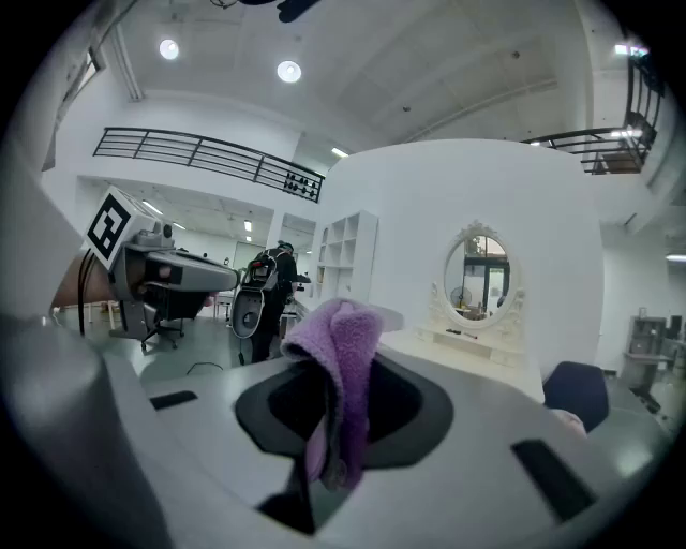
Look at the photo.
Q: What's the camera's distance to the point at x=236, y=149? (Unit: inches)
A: 100.8 inches
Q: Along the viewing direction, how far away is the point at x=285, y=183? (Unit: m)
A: 3.188 metres
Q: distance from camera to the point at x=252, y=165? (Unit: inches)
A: 109.9 inches
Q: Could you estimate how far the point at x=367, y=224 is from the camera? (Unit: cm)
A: 172.0 centimetres
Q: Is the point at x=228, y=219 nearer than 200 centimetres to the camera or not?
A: Nope
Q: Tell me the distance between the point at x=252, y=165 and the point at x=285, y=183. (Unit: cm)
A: 83.4 centimetres
